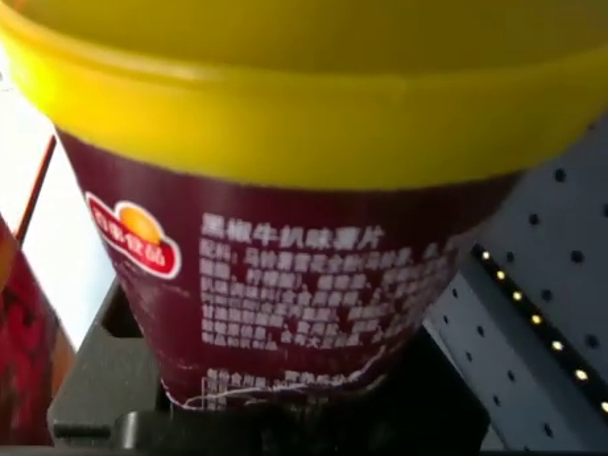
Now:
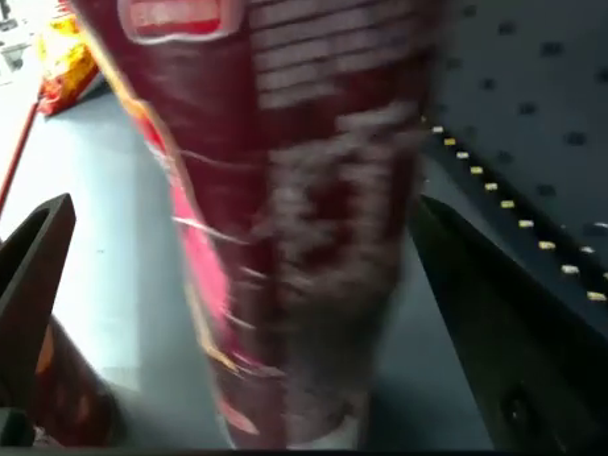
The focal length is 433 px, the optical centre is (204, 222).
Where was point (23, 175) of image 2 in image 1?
[44, 213]
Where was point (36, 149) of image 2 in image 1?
[57, 186]
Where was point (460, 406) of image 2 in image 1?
out of view
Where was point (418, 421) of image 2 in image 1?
out of view
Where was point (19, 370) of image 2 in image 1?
on the gripper
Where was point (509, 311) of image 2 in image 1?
on the gripper
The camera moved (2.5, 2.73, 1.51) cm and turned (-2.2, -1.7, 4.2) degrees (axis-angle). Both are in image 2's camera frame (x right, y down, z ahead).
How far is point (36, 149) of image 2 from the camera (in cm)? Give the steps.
Same point in image 1: (57, 186)
Lens distortion: small
Without the rotation = (57, 186) rotated by (2.2, 1.7, -4.2) degrees = (68, 180)
Disparity in x = 68 - 36 = 32 px
Pixels from centre = 68 - 204 = -136 px
Depth = (focal length * move right - pixels from centre * move ahead) / disparity = (433 * 2.5 - (-136) * 1.51) / 32 = (1082.5 - (-205.36)) / 32 = 1287.86 / 32 = 40.2 cm
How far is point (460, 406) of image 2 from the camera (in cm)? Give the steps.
Same point in image 1: out of view, so can't triangulate
Depth by eye ≈ 18.4 cm
